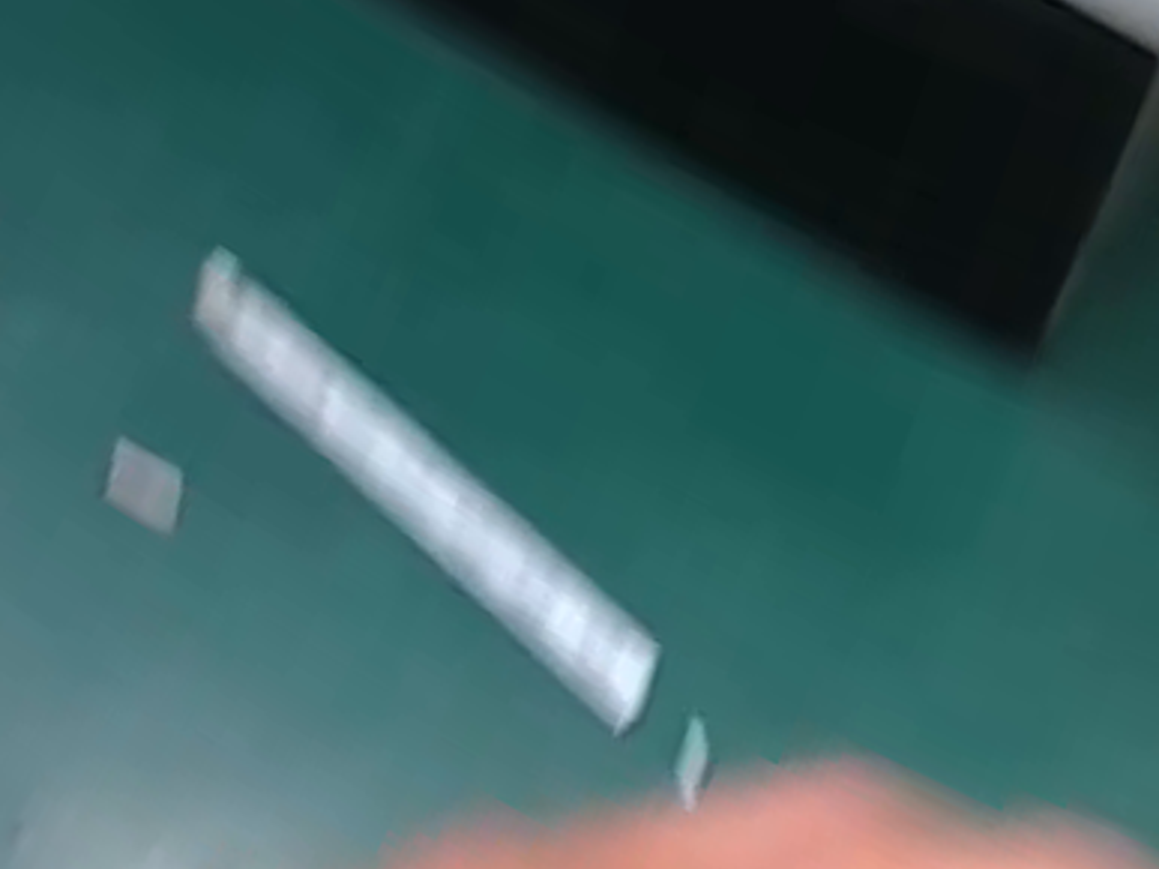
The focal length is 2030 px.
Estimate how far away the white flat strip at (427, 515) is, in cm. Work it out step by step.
Opposite edges: (197, 272), (648, 700)
True span ≈ 8.8 cm
Span in pixels = √((648 - 197)² + (700 - 272)²) = 622 px
Depth = focal length · true span / span in pixels = 2030 · 8.8 / 622 = 28.7 cm
